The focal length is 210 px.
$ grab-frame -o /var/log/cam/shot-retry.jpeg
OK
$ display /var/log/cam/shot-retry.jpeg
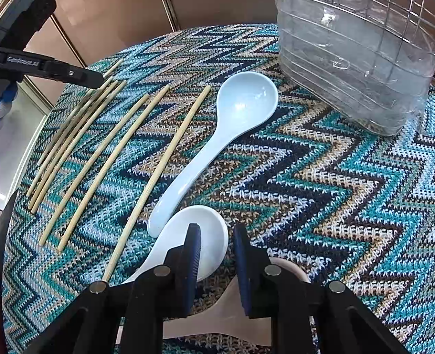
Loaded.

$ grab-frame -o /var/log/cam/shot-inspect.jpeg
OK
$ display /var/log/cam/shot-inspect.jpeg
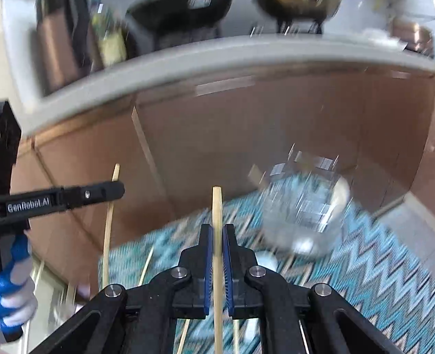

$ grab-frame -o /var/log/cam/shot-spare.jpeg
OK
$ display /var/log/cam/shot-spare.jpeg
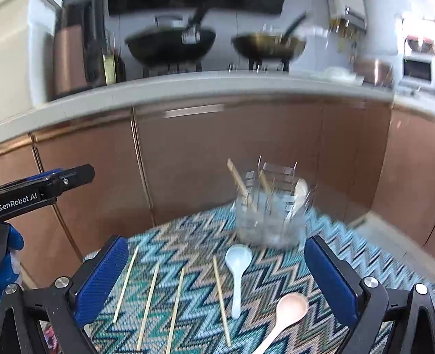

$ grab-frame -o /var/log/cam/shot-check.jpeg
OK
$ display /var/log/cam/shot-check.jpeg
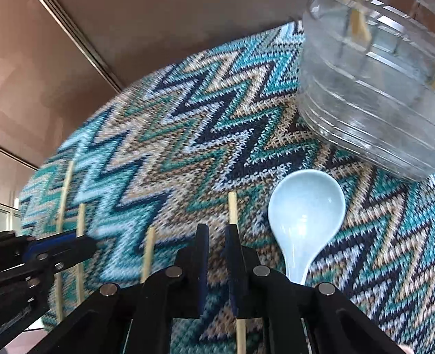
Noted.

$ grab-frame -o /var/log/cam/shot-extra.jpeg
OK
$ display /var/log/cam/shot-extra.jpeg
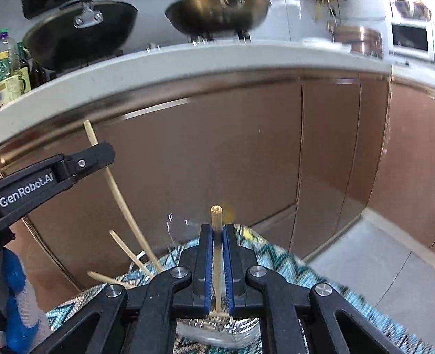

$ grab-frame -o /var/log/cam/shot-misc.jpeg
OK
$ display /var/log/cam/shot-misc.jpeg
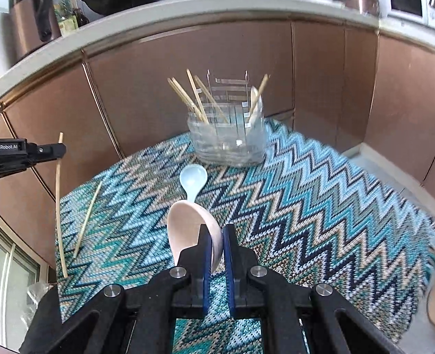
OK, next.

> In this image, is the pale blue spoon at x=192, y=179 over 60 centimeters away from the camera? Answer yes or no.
No
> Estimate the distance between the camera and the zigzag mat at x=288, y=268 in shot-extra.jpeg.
31.3 centimeters
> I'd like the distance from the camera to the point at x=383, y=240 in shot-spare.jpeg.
91.5 centimeters
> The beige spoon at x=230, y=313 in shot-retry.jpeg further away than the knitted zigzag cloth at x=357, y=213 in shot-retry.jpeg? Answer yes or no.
No
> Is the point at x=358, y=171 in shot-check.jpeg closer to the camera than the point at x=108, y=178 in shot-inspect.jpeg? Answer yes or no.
Yes
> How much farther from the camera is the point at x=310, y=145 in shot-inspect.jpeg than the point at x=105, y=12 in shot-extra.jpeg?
18.7 centimeters
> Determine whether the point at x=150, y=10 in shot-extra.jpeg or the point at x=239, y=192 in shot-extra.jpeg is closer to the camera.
The point at x=239, y=192 in shot-extra.jpeg
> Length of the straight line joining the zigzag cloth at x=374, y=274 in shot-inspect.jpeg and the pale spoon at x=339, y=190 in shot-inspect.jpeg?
18.1 centimeters
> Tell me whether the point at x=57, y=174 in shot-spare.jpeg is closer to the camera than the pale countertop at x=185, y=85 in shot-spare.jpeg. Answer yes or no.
Yes
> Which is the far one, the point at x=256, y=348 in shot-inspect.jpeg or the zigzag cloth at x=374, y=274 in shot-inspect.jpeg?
The zigzag cloth at x=374, y=274 in shot-inspect.jpeg
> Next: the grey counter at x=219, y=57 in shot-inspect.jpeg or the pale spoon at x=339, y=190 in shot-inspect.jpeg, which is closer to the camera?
The pale spoon
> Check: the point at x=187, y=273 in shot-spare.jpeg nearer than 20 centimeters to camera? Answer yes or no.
No
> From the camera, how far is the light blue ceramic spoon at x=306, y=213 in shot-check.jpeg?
11.7 centimeters
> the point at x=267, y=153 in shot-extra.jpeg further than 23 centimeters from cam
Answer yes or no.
Yes
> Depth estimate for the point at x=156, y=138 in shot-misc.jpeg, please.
53.5 centimeters
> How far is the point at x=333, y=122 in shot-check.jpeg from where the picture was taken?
12.7 centimeters
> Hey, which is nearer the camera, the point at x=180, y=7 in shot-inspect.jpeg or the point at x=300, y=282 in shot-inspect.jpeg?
The point at x=300, y=282 in shot-inspect.jpeg
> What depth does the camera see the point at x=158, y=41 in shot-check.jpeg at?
20.0 centimeters
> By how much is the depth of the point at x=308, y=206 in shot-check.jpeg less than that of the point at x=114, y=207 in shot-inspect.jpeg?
34.1 centimeters
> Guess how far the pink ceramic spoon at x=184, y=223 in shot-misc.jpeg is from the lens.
13.0 centimeters
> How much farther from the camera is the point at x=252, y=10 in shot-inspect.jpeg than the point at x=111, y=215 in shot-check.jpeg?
56.6 centimeters
